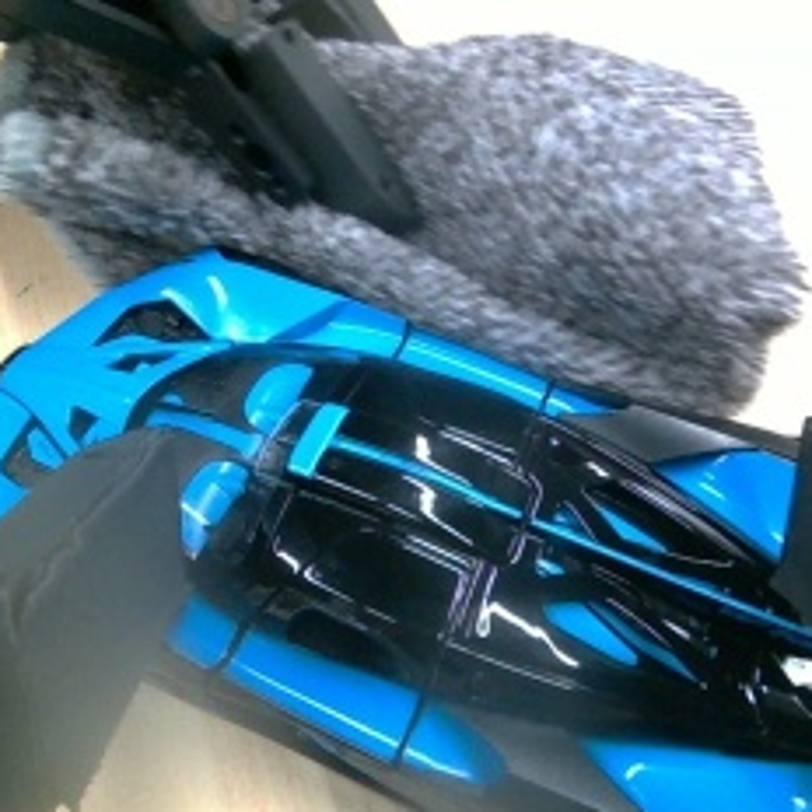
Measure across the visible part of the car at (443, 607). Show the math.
Physical size ≈ 5.3 cm
Endpoints: (385, 784), (523, 369)
Apparent size = √((523 - 385)² + (784 - 369)²) = 437 px
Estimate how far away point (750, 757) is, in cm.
7.6
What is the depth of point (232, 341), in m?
0.107
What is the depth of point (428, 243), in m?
0.125
